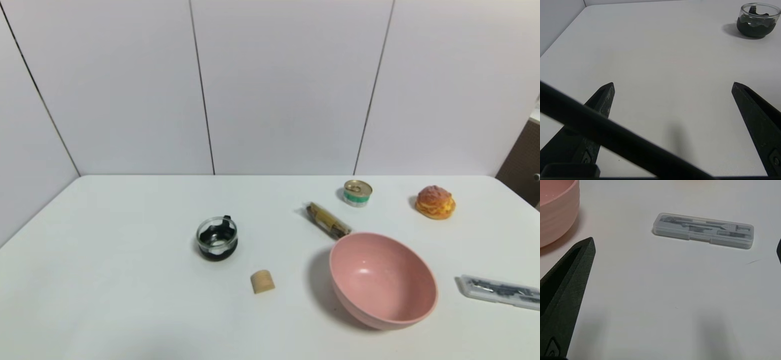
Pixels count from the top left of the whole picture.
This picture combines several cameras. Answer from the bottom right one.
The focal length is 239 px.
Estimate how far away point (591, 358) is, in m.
0.195
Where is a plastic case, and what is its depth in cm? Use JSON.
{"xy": [703, 230], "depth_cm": 30.5}
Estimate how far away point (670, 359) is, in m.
0.193
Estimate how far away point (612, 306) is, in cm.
23.3
